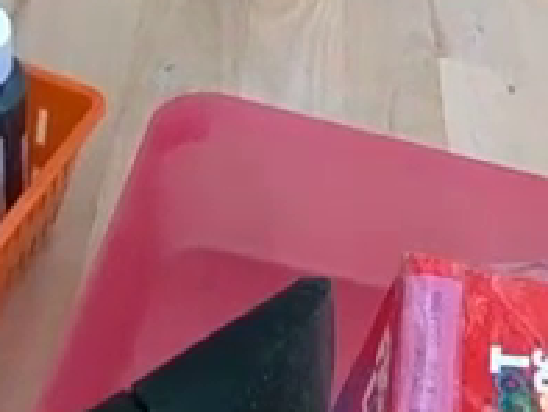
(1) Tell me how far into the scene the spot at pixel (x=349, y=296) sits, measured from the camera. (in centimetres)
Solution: around 33.9 centimetres
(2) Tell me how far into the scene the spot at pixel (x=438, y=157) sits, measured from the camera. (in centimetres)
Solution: around 29.8 centimetres
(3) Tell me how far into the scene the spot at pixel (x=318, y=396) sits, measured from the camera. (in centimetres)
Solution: around 9.8 centimetres
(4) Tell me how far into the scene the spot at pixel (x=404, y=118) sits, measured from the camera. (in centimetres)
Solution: around 40.9 centimetres
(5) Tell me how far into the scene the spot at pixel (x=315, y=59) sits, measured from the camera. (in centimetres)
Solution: around 42.3 centimetres
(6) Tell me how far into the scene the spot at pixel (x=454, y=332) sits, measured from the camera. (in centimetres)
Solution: around 18.3 centimetres
